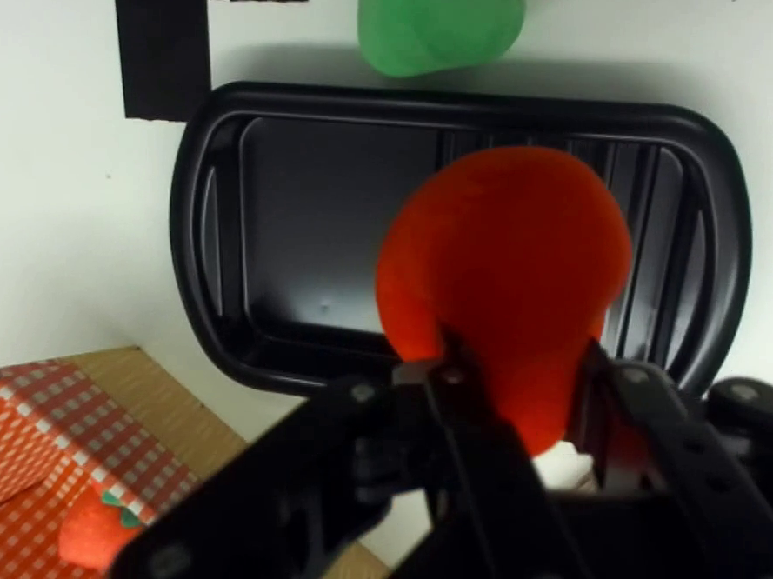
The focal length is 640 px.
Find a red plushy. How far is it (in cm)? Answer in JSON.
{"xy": [505, 256], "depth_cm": 14.2}
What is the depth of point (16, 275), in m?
0.38
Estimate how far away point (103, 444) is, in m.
0.28
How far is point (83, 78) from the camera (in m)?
0.33
